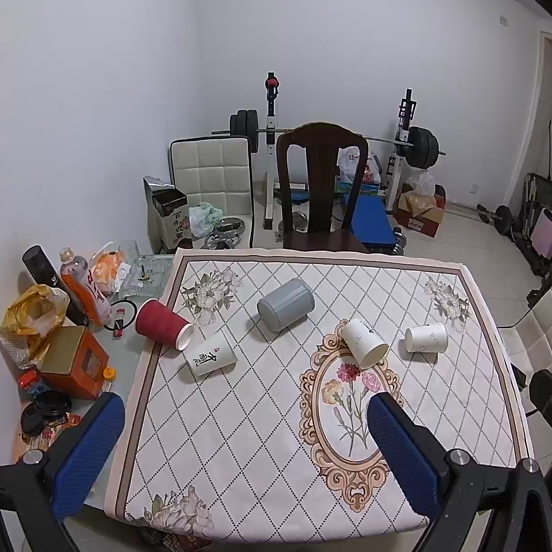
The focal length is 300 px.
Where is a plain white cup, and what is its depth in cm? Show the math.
Position in the image: (214, 353)
Opposite edges: (187, 362), (231, 344)
Span in pixels = √((231 − 187)² + (362 − 344)²) = 48 px
Physical span ≈ 8.9 cm
Distance from the camera = focal length × physical span / span in pixels = 300 × 8.9 / 48 = 55.6 cm
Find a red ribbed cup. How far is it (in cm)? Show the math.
Position in the image: (158, 323)
Opposite edges: (138, 312), (190, 337)
Span in pixels = √((190 − 138)² + (337 − 312)²) = 58 px
Physical span ≈ 12.0 cm
Distance from the camera = focal length × physical span / span in pixels = 300 × 12.0 / 58 = 62.1 cm
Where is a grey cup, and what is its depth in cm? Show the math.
Position in the image: (291, 301)
Opposite edges: (276, 288), (296, 320)
Span in pixels = √((296 − 276)² + (320 − 288)²) = 38 px
Physical span ≈ 7.8 cm
Distance from the camera = focal length × physical span / span in pixels = 300 × 7.8 / 38 = 61.6 cm
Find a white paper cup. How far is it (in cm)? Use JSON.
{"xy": [366, 345], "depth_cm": 52.1}
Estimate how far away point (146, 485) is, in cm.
42.7
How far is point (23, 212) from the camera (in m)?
0.490
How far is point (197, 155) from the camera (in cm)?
128.5
